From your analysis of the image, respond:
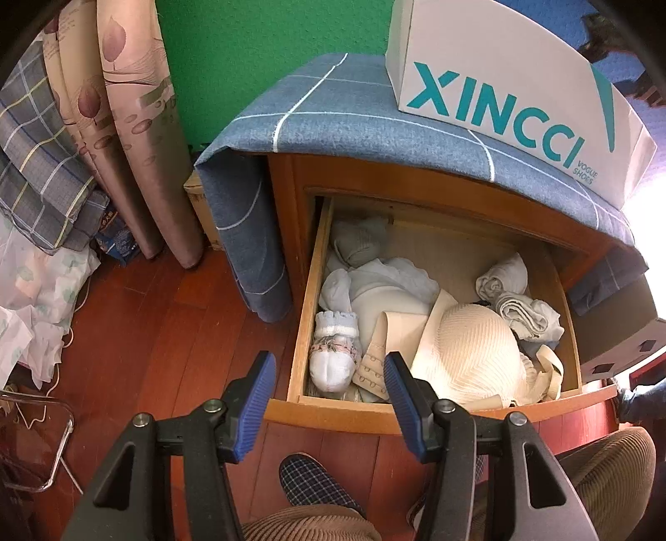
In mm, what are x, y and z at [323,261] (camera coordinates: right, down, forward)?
(-7, -29, 297)

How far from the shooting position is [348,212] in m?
0.371

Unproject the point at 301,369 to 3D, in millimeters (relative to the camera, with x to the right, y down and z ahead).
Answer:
(-24, 73, 216)

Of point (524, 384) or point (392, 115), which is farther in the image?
point (524, 384)

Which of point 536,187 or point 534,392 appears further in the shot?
point 534,392

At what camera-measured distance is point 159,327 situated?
56.3 centimetres

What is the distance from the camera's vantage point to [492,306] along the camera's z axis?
282 millimetres

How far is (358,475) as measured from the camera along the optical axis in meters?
0.415

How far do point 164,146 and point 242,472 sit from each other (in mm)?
707

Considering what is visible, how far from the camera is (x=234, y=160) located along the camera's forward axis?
163 millimetres

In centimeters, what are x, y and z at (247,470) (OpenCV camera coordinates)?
(-17.2, 38.6, 41.4)

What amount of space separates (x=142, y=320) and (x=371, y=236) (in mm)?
643

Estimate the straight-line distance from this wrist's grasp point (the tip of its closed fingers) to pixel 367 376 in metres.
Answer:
0.133

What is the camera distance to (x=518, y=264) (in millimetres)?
304

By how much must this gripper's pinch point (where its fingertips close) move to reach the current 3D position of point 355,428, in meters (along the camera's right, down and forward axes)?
(0.016, 0.051, 0.006)

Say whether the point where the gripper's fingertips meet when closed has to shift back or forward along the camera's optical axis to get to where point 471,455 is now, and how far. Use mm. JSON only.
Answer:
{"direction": "back", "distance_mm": 82}

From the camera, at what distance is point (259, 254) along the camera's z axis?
0.829ft

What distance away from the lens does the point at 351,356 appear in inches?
9.12

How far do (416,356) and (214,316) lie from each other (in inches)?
20.63

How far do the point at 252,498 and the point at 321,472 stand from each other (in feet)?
0.587

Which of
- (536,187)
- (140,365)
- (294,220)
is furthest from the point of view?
(140,365)

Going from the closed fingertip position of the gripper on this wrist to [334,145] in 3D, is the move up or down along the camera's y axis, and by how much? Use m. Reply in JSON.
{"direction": "up", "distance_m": 0.110}

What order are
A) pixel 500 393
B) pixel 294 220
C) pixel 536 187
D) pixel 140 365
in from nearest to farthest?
pixel 536 187
pixel 500 393
pixel 294 220
pixel 140 365

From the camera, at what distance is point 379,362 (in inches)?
9.64

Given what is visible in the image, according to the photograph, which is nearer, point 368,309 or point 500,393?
point 500,393

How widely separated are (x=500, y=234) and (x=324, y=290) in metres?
0.341

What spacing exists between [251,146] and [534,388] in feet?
1.055
